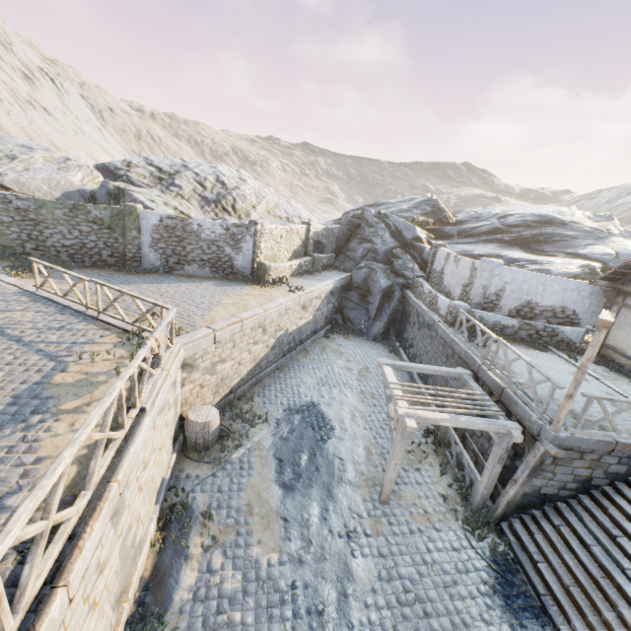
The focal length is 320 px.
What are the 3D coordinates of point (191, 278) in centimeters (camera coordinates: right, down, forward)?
(-638, -191, 1627)

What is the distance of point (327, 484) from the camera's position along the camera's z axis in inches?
370

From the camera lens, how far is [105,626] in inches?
202

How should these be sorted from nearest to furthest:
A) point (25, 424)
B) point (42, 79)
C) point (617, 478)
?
point (25, 424)
point (617, 478)
point (42, 79)

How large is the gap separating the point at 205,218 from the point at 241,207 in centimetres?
340

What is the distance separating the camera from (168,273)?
1652 cm

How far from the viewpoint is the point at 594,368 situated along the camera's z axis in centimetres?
1224

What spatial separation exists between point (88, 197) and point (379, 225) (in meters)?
18.5

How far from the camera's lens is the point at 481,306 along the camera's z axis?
14406 millimetres

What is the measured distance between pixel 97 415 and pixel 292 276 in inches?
625

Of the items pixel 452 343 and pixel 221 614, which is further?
pixel 452 343

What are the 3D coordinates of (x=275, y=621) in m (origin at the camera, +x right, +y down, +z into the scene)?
(-0.78, 6.01, 6.19)

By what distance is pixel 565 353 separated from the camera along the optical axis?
13.4 meters

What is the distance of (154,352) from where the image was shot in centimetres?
686

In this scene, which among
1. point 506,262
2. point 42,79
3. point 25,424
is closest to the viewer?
point 25,424

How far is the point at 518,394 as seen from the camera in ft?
29.8

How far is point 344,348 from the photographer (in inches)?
736

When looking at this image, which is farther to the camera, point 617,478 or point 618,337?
point 618,337

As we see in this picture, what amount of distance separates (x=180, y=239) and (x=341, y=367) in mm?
10577

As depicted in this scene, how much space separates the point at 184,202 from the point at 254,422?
54.2 feet

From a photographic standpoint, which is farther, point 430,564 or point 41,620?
point 430,564

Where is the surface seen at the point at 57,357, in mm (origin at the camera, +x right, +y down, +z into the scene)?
(-6455, 1049, 7898)

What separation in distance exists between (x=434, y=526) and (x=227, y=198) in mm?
22736
